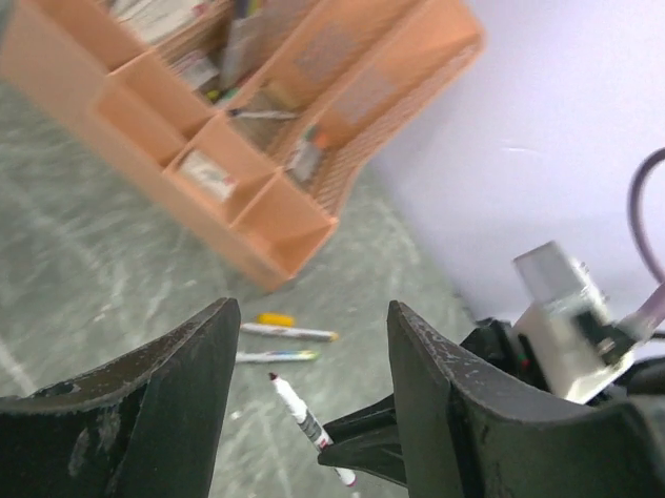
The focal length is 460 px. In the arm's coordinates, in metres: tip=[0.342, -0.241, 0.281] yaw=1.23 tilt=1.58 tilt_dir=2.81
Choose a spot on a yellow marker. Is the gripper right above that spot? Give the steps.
Yellow marker: pixel (275, 319)
Going straight down, the gripper lands at: (61, 469)
Offset right in the image: about 0.149 m
Offset up in the image: about 0.173 m
Image right, in the arm's axes = (cos(yaw), sin(yaw)) = (cos(1.23), sin(1.23)) = (0.334, 0.942)
Image up, in the arm's axes = (-sin(yaw), cos(yaw)) = (-0.942, 0.334)
Move = offset right * image right + offset up * image up = 0.149 * (0.334, 0.942) + 0.173 * (-0.942, 0.334) = (-0.113, 0.198) m
Goal = tip + move = (0.342, -0.241) + (-0.113, 0.198) = (0.229, -0.043) m
Distance to move = sqrt((-0.113)^2 + 0.198^2) = 0.228 m
Lined up (within 0.02 m)? 0.228 >= 0.02, so no
